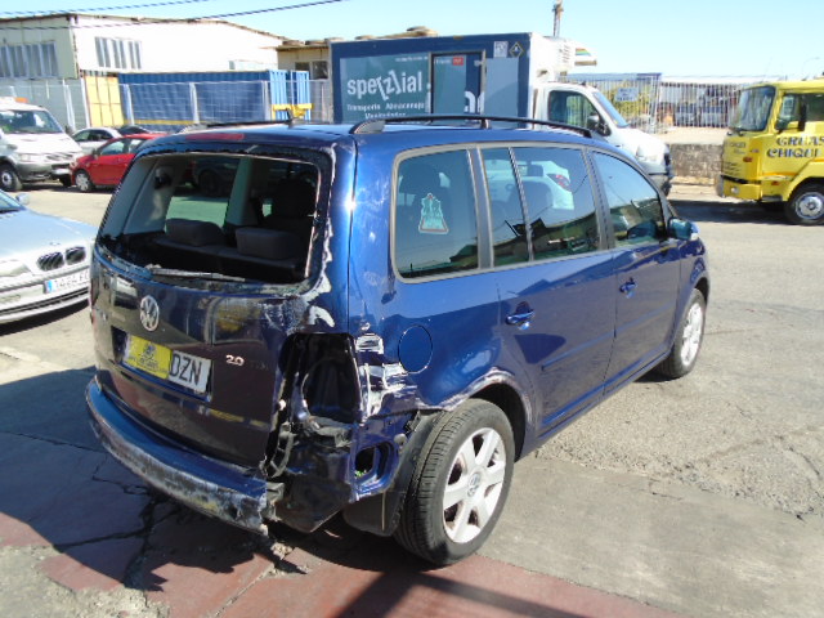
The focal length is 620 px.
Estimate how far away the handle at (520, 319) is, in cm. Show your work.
Edges: (506, 320), (534, 315)
Actual size ≈ 10.4 cm
Size in the image = sqrt((534 - 506)^2 + (320 - 315)^2) = 28 px
Depth = focal length * actual size / size in the image = 620 * 10.4 / 28 = 230.3 cm
